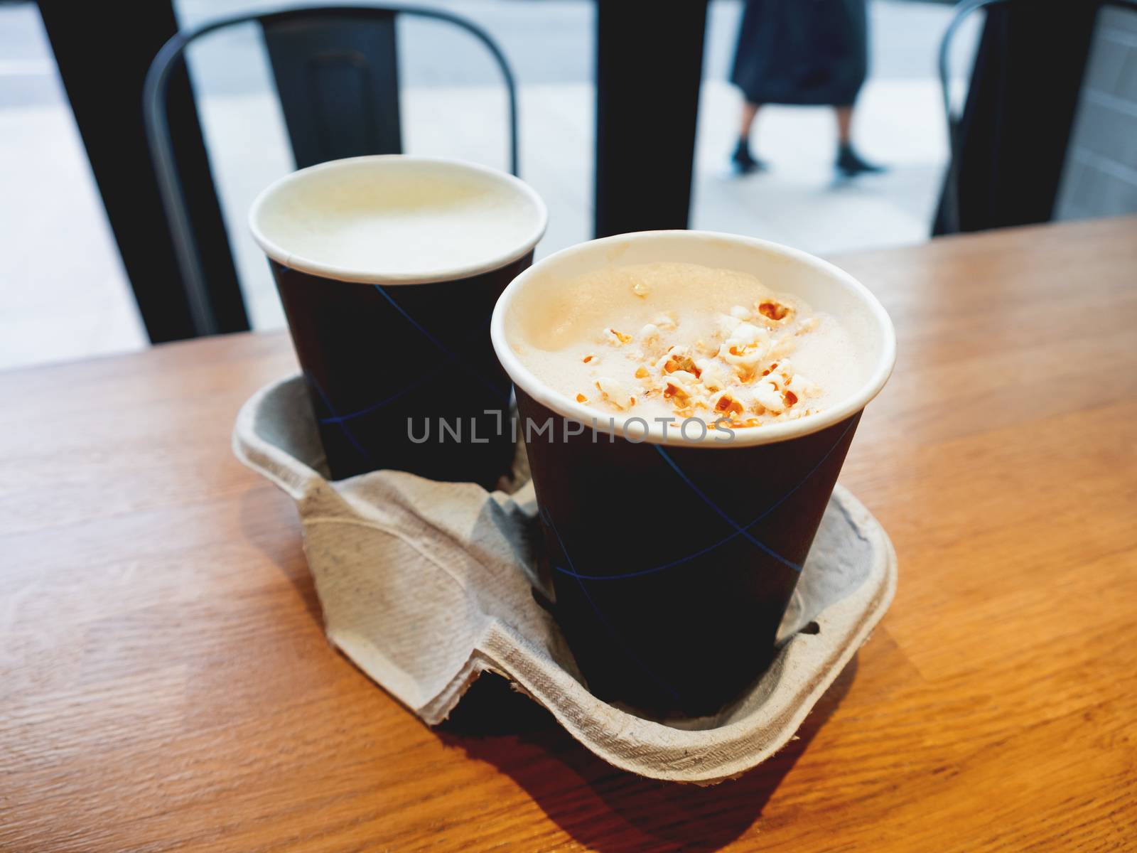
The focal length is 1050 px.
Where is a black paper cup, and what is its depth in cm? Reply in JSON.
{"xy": [682, 500], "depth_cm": 22.7}
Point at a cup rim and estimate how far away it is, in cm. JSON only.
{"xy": [654, 428], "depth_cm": 21.5}
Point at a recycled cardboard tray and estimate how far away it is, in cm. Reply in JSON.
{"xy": [488, 613], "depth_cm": 28.3}
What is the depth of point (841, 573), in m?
0.293
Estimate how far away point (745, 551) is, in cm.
24.1
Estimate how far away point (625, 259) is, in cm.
27.2
